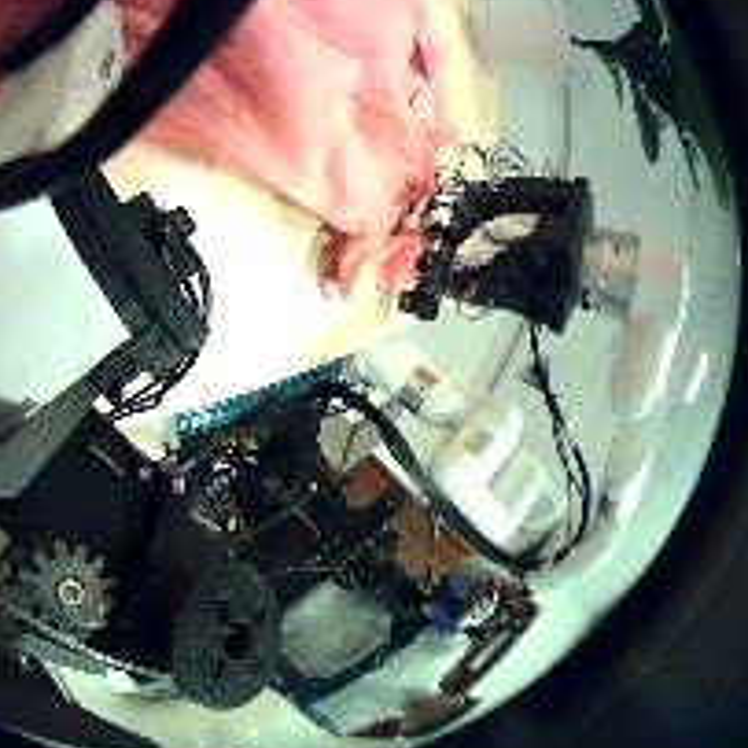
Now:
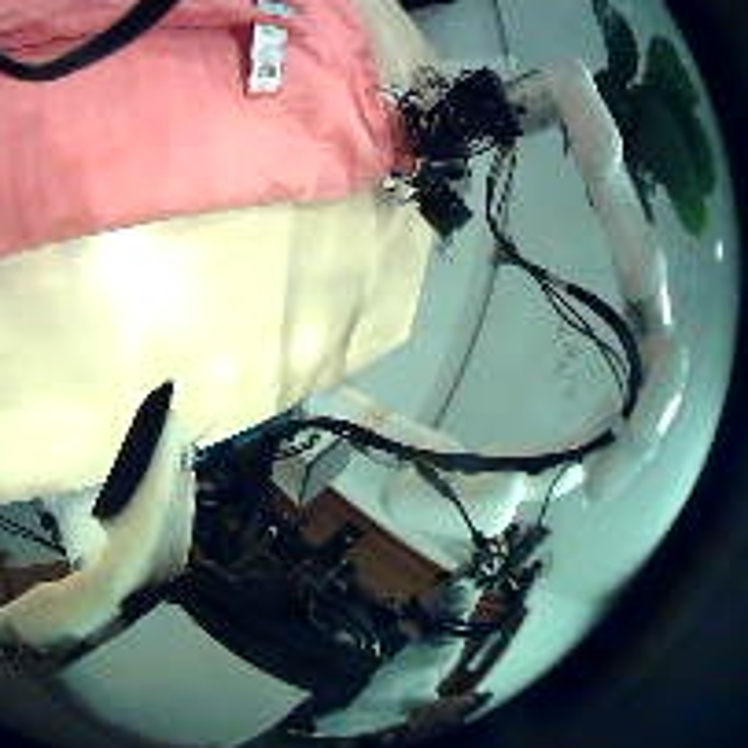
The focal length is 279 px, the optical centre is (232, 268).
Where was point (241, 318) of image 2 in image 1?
[290, 247]
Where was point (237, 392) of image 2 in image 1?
[285, 332]
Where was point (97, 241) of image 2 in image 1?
[135, 151]
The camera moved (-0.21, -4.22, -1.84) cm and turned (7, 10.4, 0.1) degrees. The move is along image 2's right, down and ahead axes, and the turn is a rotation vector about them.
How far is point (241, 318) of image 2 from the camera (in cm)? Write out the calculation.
In image 1: (290, 247)
Lens distortion: small
With the camera's turn undone = (290, 247) rotated by (-7, -10.4, -0.1) degrees = (238, 281)
Parallax in y = 281 − 318 = -37 px
Pixels from centre = 281 − 268 = 13 px
Depth = (focal length × move down − pixels from centre × move ahead) ÷ parallax = (279 × (-4.22) − 13 × (-1.84)) ÷ (-37) = (-1177.38 − (-23.92)) ÷ (-37) = -1153.46 ÷ (-37) = 31.2 cm
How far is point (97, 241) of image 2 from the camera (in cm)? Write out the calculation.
In image 1: (135, 151)
Lens distortion: too large to triangulate
Depth ≈ 20.2 cm
